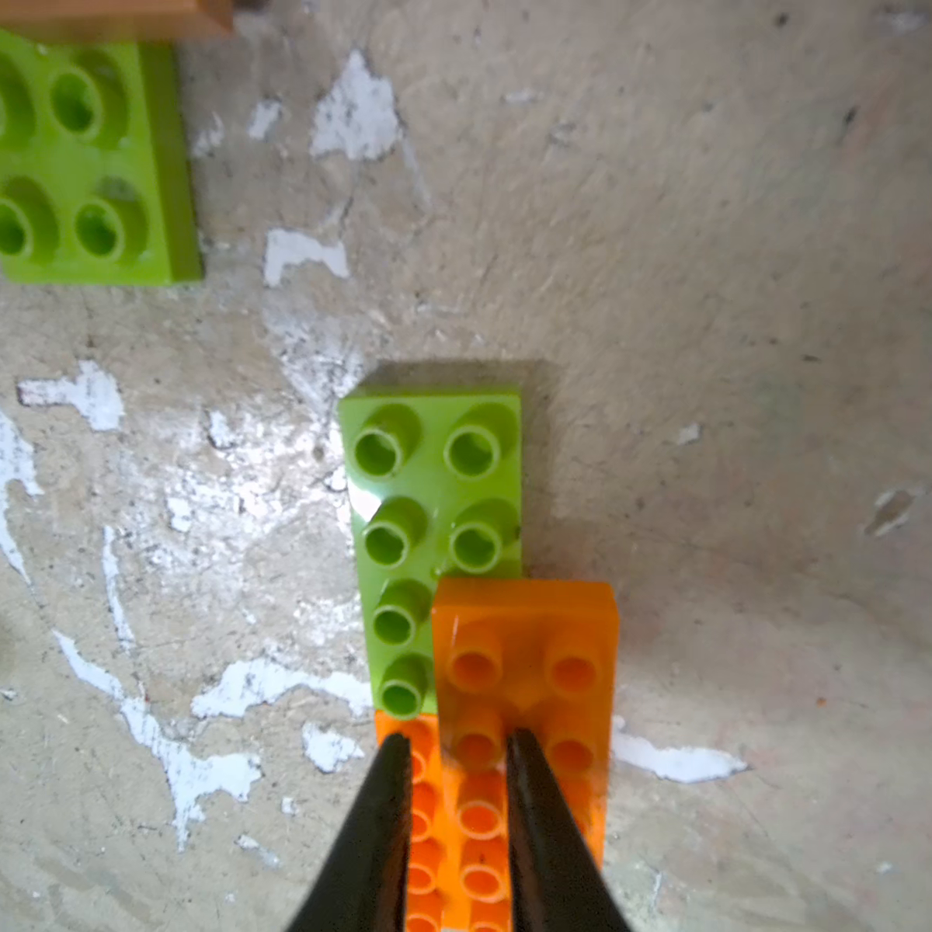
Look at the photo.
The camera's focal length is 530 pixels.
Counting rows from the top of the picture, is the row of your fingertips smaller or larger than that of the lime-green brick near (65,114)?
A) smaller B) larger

B

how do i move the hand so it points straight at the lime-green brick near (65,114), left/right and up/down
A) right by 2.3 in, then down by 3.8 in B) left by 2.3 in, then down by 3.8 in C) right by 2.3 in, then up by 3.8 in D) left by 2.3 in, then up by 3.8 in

D

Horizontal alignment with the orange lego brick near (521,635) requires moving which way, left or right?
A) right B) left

A

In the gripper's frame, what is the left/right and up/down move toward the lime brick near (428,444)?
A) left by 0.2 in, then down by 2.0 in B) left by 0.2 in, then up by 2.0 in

B

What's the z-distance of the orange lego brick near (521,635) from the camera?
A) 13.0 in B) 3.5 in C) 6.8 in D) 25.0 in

B

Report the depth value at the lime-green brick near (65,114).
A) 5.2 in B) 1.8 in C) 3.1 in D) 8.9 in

C

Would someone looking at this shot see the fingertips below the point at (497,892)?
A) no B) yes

A

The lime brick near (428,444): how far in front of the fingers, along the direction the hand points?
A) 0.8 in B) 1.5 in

A

